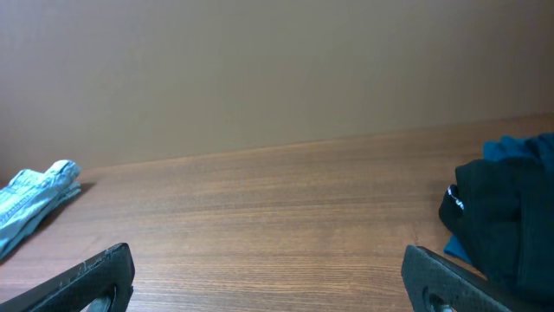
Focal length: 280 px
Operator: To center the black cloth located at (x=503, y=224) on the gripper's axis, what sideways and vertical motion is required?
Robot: The in-plane displacement from the gripper axis to the black cloth located at (x=503, y=224) amounts to 23.0 cm right and 10.9 cm down.
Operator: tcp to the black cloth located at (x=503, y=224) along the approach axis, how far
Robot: Approximately 15.5 cm.
